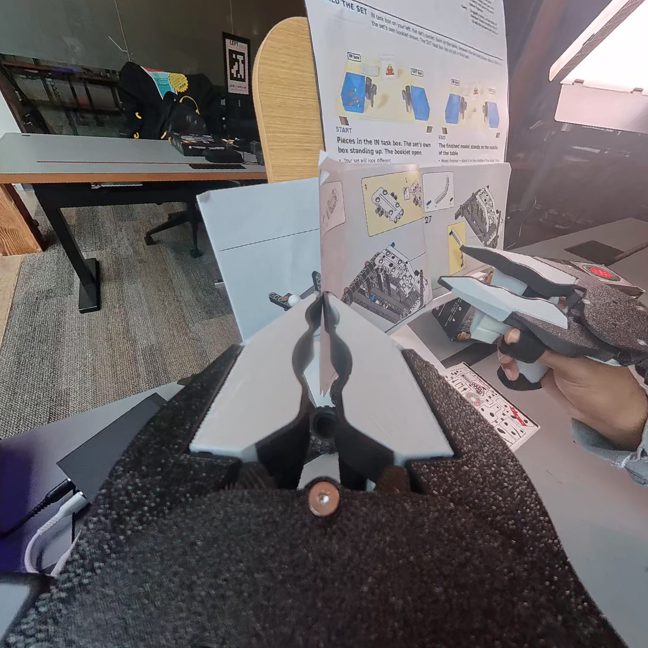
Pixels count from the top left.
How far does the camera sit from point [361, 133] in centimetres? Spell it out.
twenty-two centimetres

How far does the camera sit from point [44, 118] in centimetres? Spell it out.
two hundred forty-five centimetres

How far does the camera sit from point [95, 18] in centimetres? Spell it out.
two hundred fourteen centimetres

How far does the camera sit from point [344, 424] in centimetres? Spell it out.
seven centimetres

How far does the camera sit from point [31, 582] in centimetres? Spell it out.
eighteen centimetres

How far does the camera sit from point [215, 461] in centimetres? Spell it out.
six centimetres

